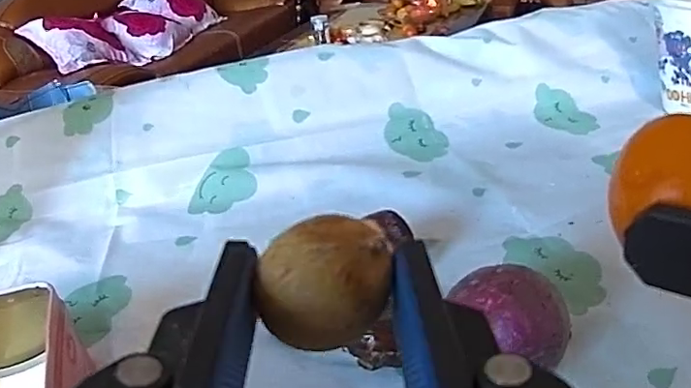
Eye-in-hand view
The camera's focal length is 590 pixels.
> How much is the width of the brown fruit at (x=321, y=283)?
Around 25 millimeters
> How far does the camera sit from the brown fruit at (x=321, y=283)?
Around 103 millimeters
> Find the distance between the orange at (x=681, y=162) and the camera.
Around 106 millimeters
